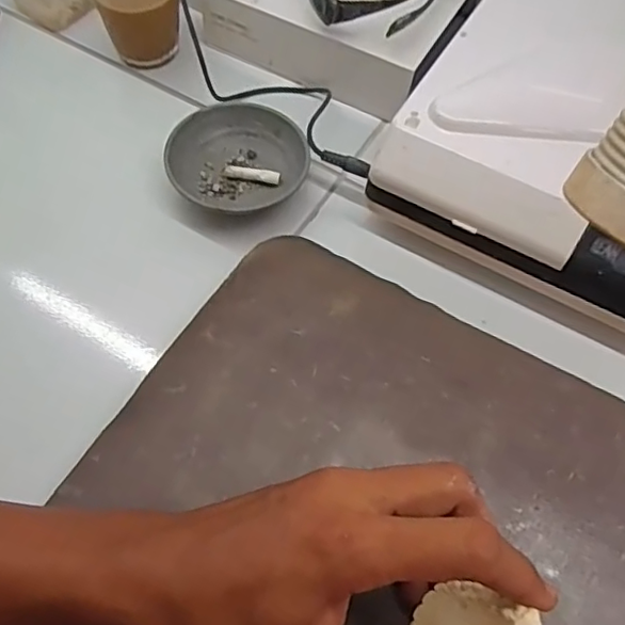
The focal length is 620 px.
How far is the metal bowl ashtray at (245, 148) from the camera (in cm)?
39.8
